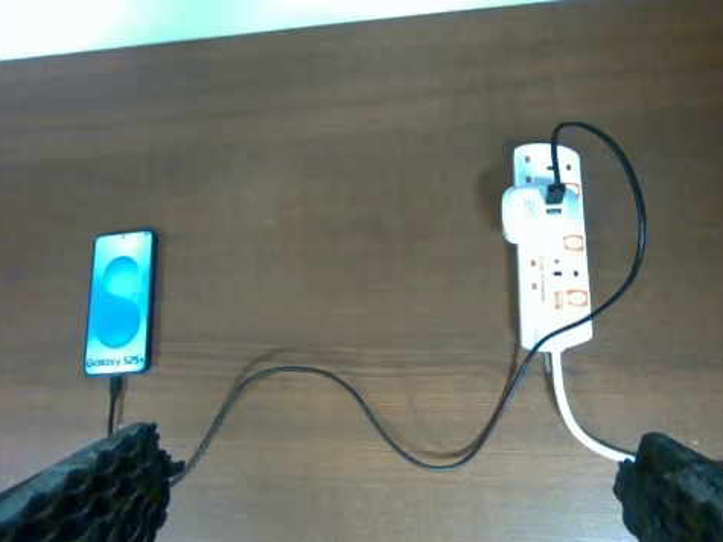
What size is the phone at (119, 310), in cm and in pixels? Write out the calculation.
Physical span ≈ 15.6 cm
Edge pixels: (116, 373), (124, 233)
Apparent span = sqrt((124 - 116)^2 + (373 - 233)^2) = 140 px
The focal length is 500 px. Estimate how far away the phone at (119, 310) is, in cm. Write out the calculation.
Distance from the camera = focal length * physical span / apparent span = 500 * 15.6 / 140 = 55.7 cm
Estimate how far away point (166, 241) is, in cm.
56.1
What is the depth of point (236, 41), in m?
0.615
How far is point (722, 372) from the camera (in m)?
0.458
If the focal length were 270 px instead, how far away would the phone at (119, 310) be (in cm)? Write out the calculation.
Distance from the camera = focal length * physical span / apparent span = 270 * 15.6 / 140 = 30.1 cm
